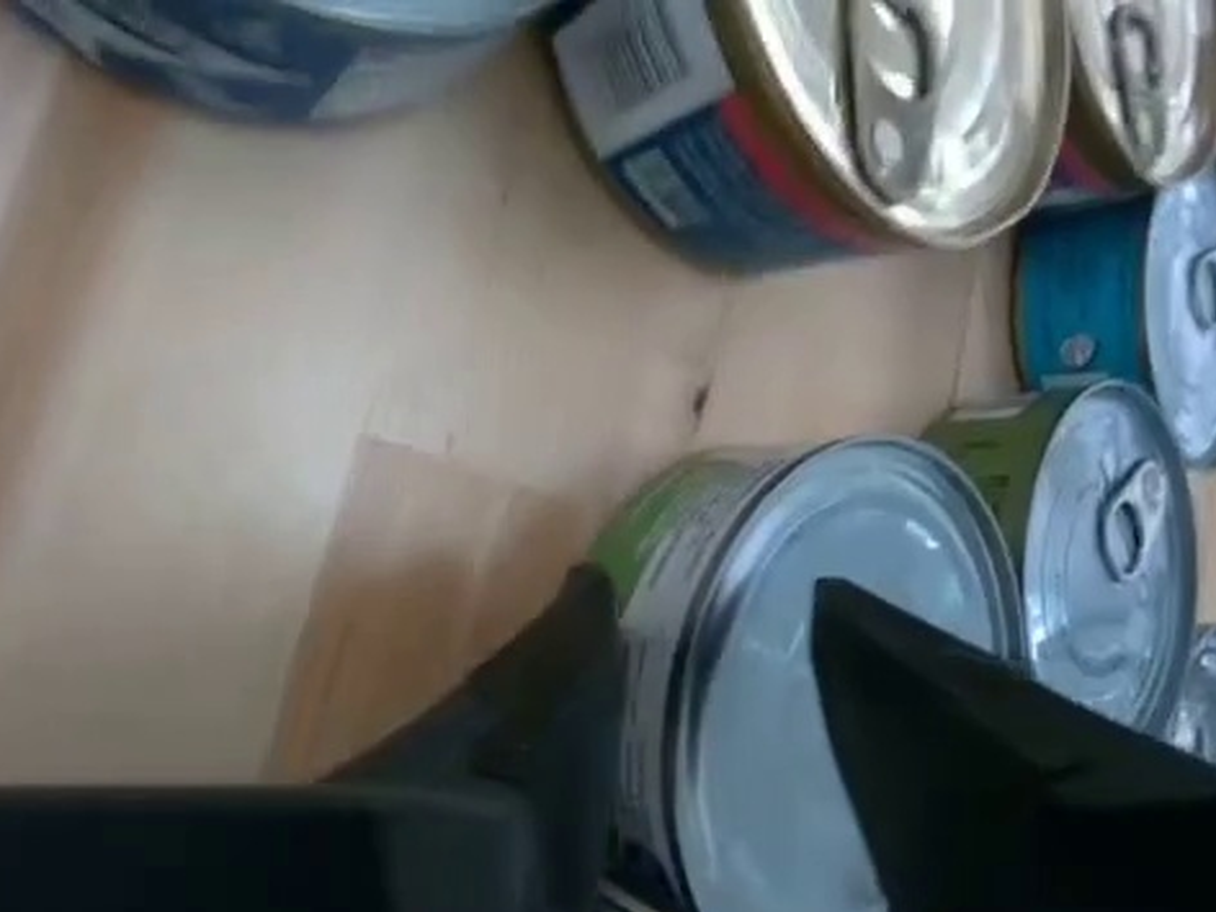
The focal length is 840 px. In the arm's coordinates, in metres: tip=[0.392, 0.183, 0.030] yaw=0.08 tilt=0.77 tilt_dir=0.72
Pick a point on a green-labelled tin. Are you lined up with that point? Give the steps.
Green-labelled tin: pixel (763, 684)
Spot straight below the gripper: (724, 613)
Error right in the image ≈ 0.007 m
Error up in the image ≈ -0.011 m
Image right, in the arm's axes = (cos(yaw), sin(yaw)) = (cos(0.08), sin(0.08)) = (0.997, 0.080)
Image up, in the arm's axes = (-sin(yaw), cos(yaw)) = (-0.080, 0.997)
Move = error right × image right + error up × image up = 0.007 × (0.997, 0.080) + (-0.011) × (-0.080, 0.997) = (0.008, -0.010) m
Goal = tip + move = (0.392, 0.183) + (0.008, -0.010) = (0.400, 0.173) m
Distance to move = √(0.008² + (-0.010)²) = 0.013 m
Lined up (within 0.02 m)? 0.013 < 0.02, so yes
